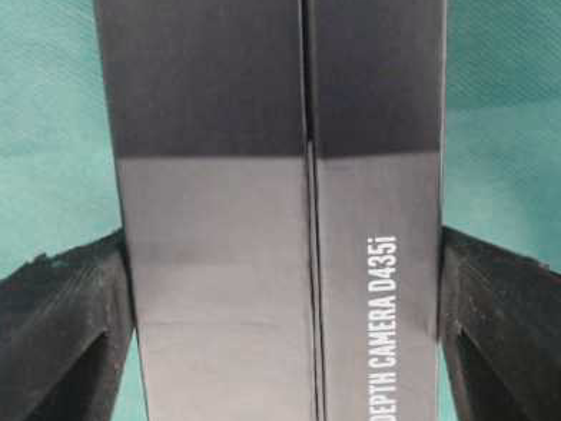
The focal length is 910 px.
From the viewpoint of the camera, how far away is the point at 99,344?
5.56 inches

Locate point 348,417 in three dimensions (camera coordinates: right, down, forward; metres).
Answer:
(0.012, 0.036, 0.158)

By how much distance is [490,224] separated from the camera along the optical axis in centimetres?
25.7

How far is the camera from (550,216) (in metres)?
0.258

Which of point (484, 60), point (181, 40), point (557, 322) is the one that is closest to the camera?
point (557, 322)

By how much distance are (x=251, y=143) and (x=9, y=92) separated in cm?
11.0

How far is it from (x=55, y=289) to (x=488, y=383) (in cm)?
6.5

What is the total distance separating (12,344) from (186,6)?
5.5 cm

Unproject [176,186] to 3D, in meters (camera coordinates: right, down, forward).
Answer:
(-0.016, -0.004, 0.143)

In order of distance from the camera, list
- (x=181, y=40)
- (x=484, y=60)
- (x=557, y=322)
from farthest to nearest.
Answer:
1. (x=484, y=60)
2. (x=181, y=40)
3. (x=557, y=322)

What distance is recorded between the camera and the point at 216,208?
0.144 meters

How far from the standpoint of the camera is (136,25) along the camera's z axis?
0.134 metres

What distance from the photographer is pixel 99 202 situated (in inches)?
9.57

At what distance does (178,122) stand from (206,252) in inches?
0.87

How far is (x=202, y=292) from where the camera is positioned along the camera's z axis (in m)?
0.149

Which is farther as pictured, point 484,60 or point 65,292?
point 484,60

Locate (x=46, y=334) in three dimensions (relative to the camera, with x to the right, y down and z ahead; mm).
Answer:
(-31, 16, 119)

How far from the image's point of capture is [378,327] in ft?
0.500

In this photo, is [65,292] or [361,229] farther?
[361,229]

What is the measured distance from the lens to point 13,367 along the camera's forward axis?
4.20 inches

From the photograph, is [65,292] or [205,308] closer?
[65,292]

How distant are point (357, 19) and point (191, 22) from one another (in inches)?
0.96
